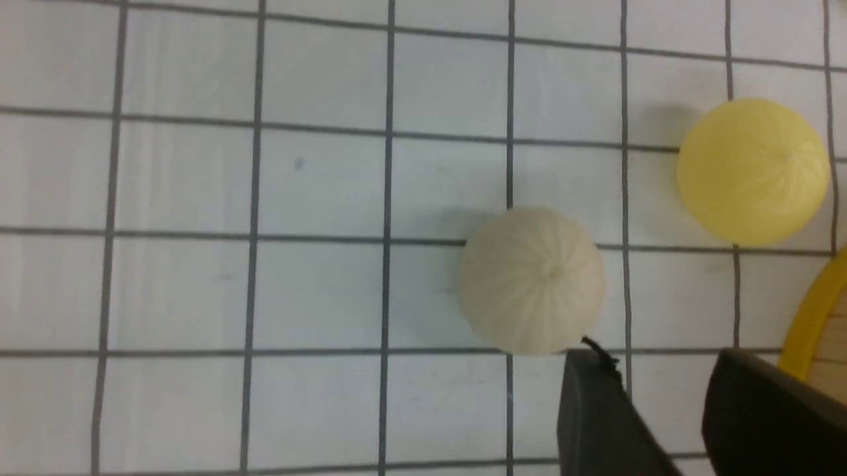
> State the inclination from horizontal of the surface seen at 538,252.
Approx. 23°.
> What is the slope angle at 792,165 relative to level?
Approx. 6°.
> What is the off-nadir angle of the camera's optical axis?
Approx. 11°.
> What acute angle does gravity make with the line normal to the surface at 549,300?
Approx. 23°.
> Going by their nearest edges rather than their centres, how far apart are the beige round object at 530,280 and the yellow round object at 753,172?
Approx. 4.7 cm.
